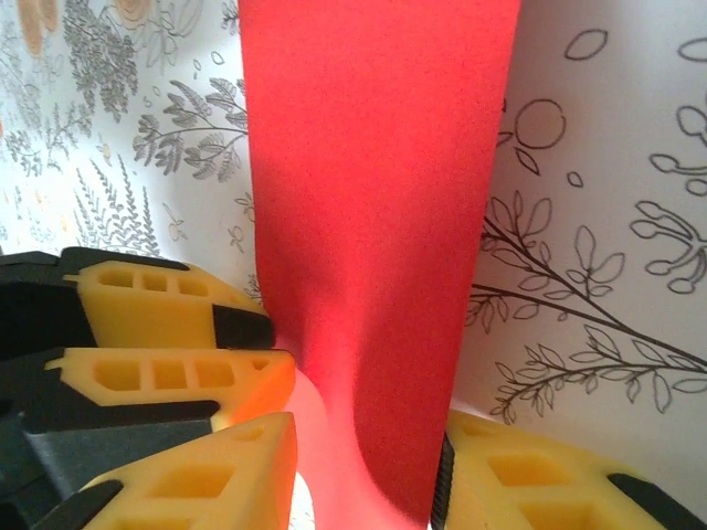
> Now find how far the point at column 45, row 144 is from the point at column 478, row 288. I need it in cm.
approx. 32.8 centimetres
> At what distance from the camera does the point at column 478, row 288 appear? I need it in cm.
approx. 9.4 centimetres
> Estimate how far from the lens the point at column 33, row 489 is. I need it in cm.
approx. 9.3 centimetres
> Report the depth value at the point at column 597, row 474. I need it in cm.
approx. 6.2 centimetres
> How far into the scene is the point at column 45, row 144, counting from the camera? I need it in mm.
approx. 296 millimetres
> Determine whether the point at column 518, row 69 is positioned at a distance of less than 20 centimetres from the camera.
yep
